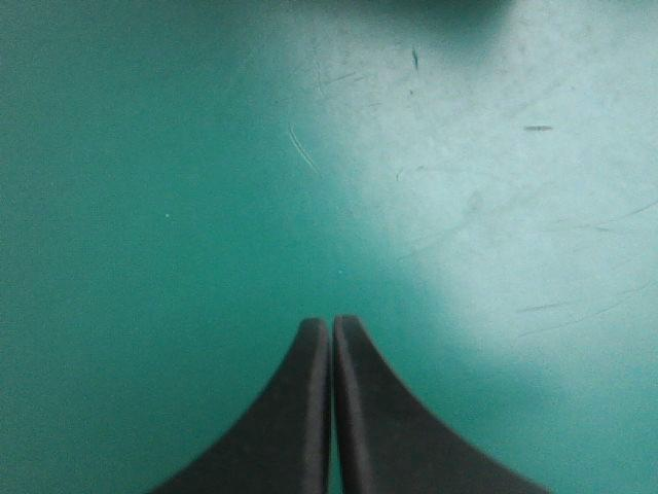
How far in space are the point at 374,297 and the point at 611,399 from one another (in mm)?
84

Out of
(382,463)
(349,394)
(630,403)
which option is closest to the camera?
(382,463)

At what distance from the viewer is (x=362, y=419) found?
2.98 inches

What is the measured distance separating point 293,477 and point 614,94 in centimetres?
17.5

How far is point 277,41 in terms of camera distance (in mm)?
201

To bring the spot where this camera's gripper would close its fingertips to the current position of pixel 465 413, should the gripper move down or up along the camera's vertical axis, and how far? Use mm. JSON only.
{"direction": "down", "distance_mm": 35}

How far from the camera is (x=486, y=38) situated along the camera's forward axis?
189 mm

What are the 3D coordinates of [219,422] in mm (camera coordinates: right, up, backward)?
(-39, -74, -189)

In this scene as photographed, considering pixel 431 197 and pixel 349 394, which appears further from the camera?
pixel 431 197

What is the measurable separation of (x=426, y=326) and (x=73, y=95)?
168 millimetres

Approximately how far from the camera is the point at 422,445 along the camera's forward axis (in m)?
0.07

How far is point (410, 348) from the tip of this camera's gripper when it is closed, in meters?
0.07

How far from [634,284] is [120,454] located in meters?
0.19

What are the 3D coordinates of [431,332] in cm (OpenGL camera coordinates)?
(3.8, -4.0, -18.1)

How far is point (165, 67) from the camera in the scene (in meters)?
0.21

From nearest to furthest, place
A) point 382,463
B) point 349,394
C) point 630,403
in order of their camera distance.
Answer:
point 382,463 → point 349,394 → point 630,403

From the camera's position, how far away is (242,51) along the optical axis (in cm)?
20.3

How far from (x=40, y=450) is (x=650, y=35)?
0.27 metres

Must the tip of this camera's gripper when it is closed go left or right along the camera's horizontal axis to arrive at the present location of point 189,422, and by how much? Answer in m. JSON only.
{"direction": "left", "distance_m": 0.052}

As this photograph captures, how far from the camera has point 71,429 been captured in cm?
19.7

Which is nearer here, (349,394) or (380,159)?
(349,394)

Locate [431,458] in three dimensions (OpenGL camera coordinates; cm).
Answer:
(1.3, -3.0, -6.4)

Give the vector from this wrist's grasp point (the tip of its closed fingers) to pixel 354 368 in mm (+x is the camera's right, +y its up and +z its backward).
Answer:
(4, 5, 29)

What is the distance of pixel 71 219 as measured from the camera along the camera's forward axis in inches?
8.11

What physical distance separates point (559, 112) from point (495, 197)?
3.7 centimetres

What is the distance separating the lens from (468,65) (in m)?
0.19
